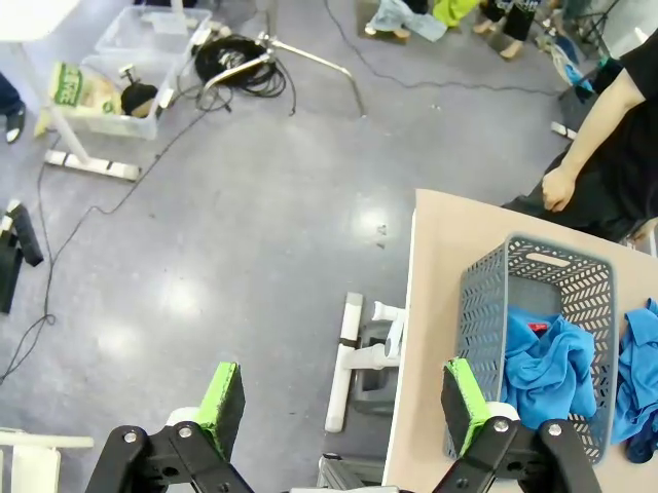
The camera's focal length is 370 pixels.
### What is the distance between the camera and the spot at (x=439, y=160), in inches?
Looks like 64.4in.

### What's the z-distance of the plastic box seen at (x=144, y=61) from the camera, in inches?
Somewhere near 54.6in.

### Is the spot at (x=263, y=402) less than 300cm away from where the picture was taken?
Yes.

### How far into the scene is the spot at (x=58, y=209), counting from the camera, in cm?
Around 127.5cm.

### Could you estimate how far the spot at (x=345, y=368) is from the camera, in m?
1.226m or so.

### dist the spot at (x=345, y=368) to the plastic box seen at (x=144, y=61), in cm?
I'd say 153.6cm.

